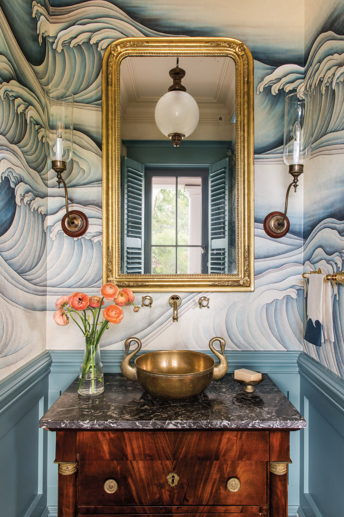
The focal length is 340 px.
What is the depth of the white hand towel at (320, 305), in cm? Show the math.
Edge pixels: (319, 273), (319, 346)
True span ≈ 29.7 cm
Span in the image = 346 - 273 = 73 px
Depth = focal length × true span / span in the image = 340 × 29.7 / 73 = 138.3 cm
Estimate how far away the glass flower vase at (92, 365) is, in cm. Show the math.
Edge pixels: (88, 345), (91, 395)
True span ≈ 19.6 cm
Span in the image = √((91 - 88)² + (395 - 345)²) = 50 px
Depth = focal length × true span / span in the image = 340 × 19.6 / 50 = 133.3 cm
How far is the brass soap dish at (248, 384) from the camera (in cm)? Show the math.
Edge pixels: (231, 375), (265, 375)
True span ≈ 13.7 cm
Span in the image = 265 - 231 = 34 px
Depth = focal length × true span / span in the image = 340 × 13.7 / 34 = 137.0 cm
